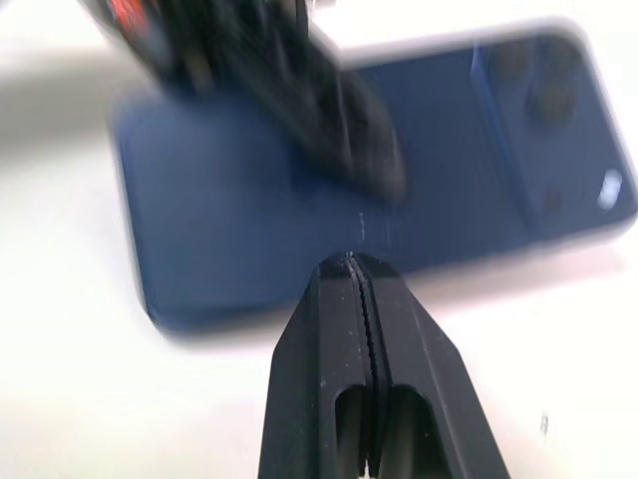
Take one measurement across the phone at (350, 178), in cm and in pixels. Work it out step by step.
Actual size: about 15.2 cm
Edges: (130, 218), (615, 132)
Size in pixels = sqrt((615 - 130)^2 + (218 - 132)^2) = 493 px
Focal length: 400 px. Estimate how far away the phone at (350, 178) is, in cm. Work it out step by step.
Depth = focal length * actual size / size in pixels = 400 * 15.2 / 493 = 12.3 cm
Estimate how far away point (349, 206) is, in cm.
10.9
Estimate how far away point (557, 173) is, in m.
0.121
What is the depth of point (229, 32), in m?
0.108
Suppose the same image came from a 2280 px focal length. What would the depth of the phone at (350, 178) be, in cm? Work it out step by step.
Depth = focal length * actual size / size in pixels = 2280 * 15.2 / 493 = 70.3 cm
